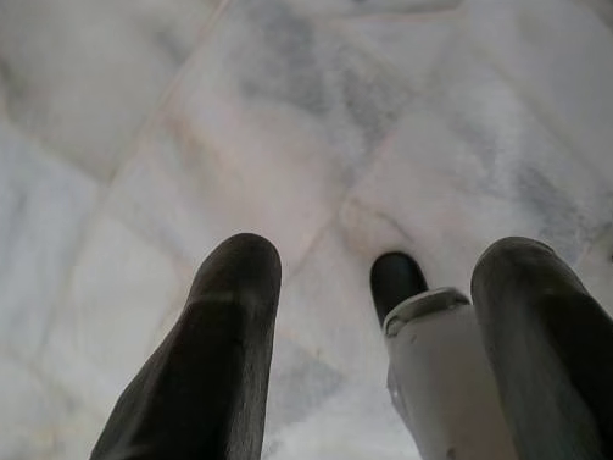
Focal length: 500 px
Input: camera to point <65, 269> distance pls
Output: It's about 70.3 centimetres away.
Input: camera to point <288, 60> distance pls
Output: It's about 63.5 centimetres away.
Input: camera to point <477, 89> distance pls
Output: It's about 60.3 centimetres away.
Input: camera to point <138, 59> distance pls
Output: It's about 66.7 centimetres away.
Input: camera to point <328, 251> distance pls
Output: It's about 64.2 centimetres away.
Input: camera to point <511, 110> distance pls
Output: It's about 59.9 centimetres away.
